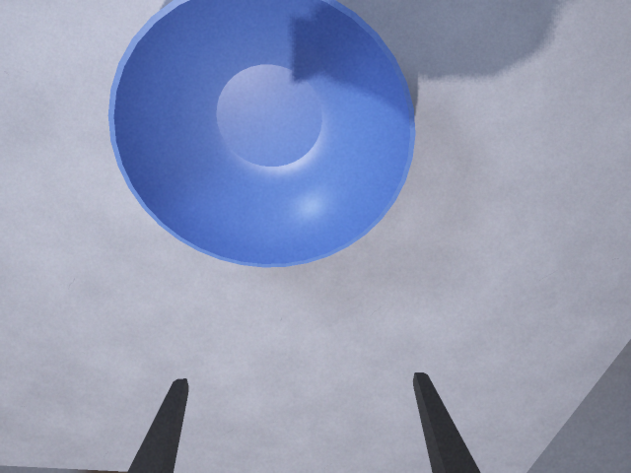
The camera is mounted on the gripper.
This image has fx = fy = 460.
Input: For this image, determine the depth of the point at (170, 222).
Output: 293 millimeters
Input: From the camera, how far is the bowl near (261, 127)?
Output: 306 millimeters
Input: What's the camera depth reading for the point at (510, 423)?
Output: 519 millimeters
Input: What's farther from the viewpoint: the point at (266, 60) or the point at (117, 220)?
Output: the point at (117, 220)
